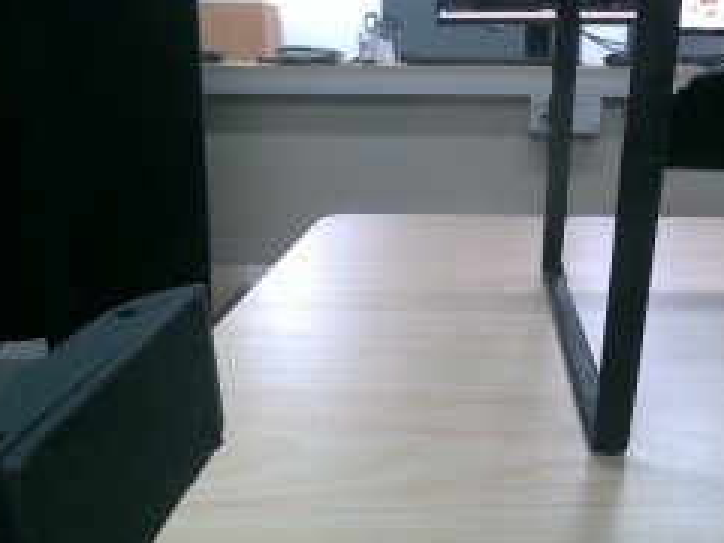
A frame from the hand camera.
### Which is closest to the camera between the spot at pixel column 70, row 104 and the spot at pixel column 499, row 4?
The spot at pixel column 70, row 104.

### Where along the depth axis is the spot at pixel column 396, row 457, counting from the camera?
About 175 millimeters.

### Depth check: which is nearer the camera, the spot at pixel column 659, row 375 or the spot at pixel column 88, row 67?
The spot at pixel column 659, row 375.

### Depth estimate for the spot at pixel column 665, row 481, please.
About 154 millimeters.

### Depth estimate for the spot at pixel column 417, row 333, please.
About 257 millimeters.

### What is the direct line distance between the spot at pixel column 88, row 67 and the spot at pixel column 396, row 457?
About 1269 millimeters.

